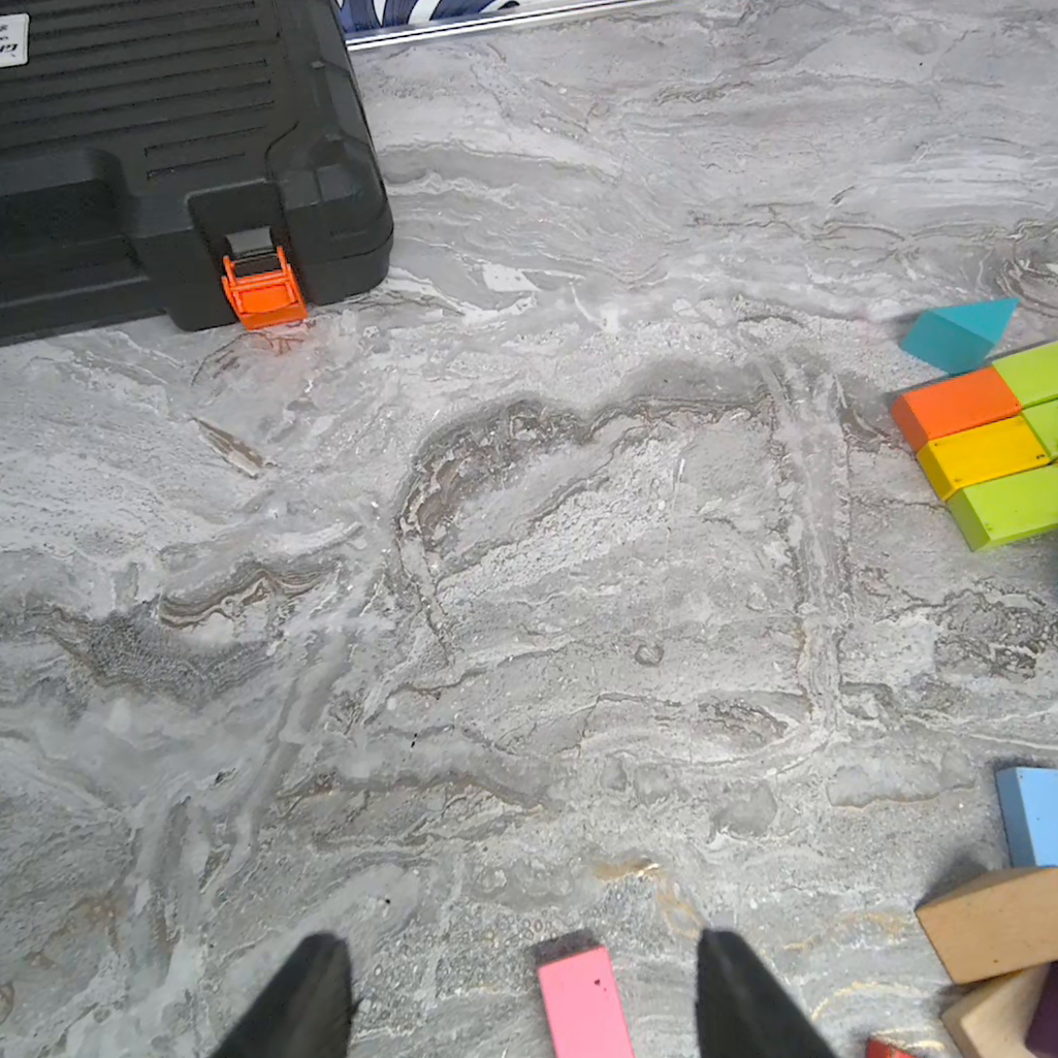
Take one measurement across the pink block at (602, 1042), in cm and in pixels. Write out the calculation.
Real size ≈ 2.9 cm
Edge pixels: (554, 1054), (629, 1036)
Apparent size = √((629 - 554)² + (1054 - 1036)²) = 77 px
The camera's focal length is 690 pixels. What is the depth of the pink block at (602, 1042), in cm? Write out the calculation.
Distance from the camera = focal length · real size / apparent size = 690 · 2.9 / 77 = 26.0 cm
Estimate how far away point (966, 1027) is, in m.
0.266
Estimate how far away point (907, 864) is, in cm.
30.2
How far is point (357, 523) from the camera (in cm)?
35.8
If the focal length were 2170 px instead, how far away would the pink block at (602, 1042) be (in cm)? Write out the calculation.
Distance from the camera = focal length · real size / apparent size = 2170 · 2.9 / 77 = 81.7 cm
